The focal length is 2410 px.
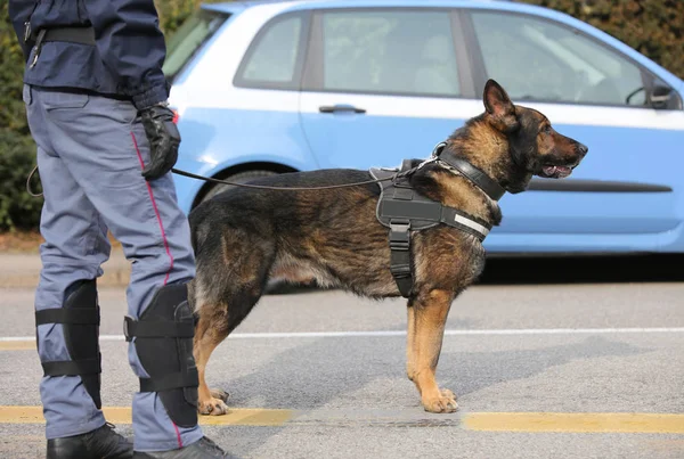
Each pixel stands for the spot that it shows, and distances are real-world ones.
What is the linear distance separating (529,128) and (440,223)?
0.73 metres

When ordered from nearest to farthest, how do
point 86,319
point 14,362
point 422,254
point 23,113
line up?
1. point 86,319
2. point 422,254
3. point 14,362
4. point 23,113

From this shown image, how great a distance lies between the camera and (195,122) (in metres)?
15.8

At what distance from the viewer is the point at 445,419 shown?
31.6 ft

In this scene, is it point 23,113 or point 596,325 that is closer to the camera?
point 596,325

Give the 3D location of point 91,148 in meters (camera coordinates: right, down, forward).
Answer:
(-0.78, -0.25, 7.53)

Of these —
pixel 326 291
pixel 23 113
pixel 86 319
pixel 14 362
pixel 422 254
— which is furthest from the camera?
pixel 23 113

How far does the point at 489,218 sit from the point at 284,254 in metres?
0.89

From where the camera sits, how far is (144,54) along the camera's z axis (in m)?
7.27

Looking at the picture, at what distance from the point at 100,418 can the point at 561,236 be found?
877cm

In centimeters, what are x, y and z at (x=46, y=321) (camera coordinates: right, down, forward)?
(-99, 31, 807)

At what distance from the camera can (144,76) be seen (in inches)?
288

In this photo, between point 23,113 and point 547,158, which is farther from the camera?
point 23,113

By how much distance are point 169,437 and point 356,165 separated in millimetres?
8725

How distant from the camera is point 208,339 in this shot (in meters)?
9.95

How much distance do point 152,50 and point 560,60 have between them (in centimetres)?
964

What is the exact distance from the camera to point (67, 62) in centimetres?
746

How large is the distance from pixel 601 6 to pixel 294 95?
6.51 meters

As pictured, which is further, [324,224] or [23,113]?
[23,113]

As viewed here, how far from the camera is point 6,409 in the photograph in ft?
32.9

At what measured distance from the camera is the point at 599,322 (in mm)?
14352

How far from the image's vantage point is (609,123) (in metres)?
16.4

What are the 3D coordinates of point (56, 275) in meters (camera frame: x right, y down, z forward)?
(-0.96, 0.15, 8.08)
